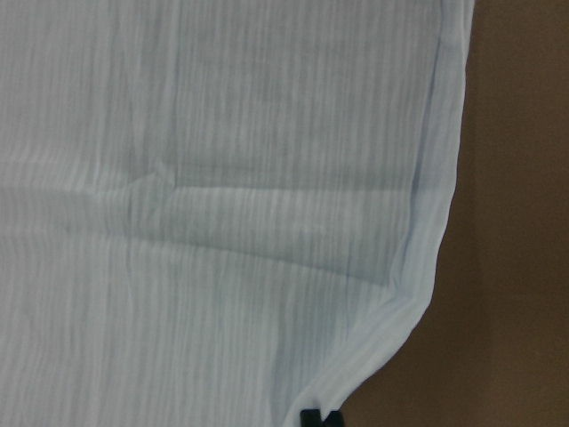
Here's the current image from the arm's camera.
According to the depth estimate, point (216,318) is 19 centimetres from the camera.
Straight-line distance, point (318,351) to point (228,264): 6 centimetres.
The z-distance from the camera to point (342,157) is 18 centimetres.
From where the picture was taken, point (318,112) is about 19 centimetres away.
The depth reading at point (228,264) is 19 centimetres.
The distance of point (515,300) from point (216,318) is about 13 centimetres.
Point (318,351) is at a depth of 19 centimetres.
